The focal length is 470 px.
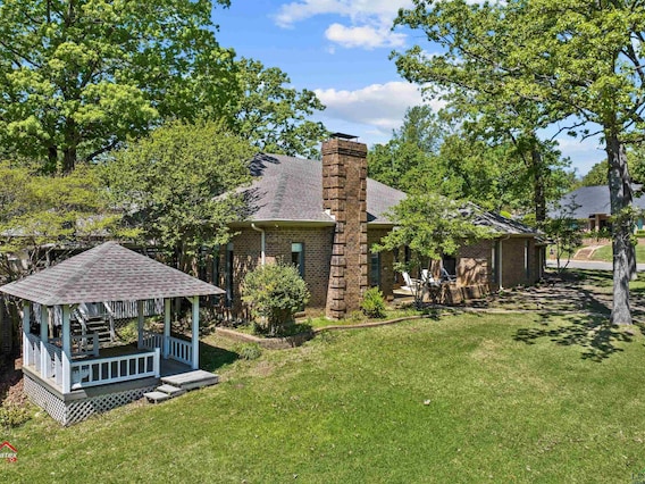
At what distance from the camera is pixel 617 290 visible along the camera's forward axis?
55.5 feet

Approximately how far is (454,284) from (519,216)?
2450 centimetres

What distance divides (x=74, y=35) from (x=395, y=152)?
33.2 metres

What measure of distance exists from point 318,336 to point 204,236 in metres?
5.89

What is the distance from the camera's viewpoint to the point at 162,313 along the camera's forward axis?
1894 centimetres

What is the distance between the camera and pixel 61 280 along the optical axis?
1119 cm

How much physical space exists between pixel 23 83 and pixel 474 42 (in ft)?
64.2

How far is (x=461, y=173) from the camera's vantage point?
35.9m

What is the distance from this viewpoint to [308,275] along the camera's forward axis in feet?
59.1

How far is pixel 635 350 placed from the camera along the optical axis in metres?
14.5

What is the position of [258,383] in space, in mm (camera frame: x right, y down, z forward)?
(-1650, 3636, 12077)

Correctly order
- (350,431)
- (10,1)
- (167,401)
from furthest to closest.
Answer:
(10,1) > (167,401) > (350,431)

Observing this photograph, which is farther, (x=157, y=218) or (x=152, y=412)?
(x=157, y=218)

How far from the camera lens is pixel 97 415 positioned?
1065 cm

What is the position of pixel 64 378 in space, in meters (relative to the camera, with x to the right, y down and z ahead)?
(-5.72, 3.03, 10.39)

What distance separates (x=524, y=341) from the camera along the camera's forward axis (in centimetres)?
1543

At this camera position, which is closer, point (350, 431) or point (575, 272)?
point (350, 431)

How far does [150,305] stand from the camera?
19.3m

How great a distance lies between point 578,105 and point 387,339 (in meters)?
9.86

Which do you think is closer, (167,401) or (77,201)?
(167,401)

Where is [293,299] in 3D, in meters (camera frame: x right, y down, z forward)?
(-0.94, 1.86, 15.23)

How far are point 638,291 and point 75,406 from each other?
26.8 metres

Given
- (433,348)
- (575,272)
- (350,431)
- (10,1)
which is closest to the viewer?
(350,431)
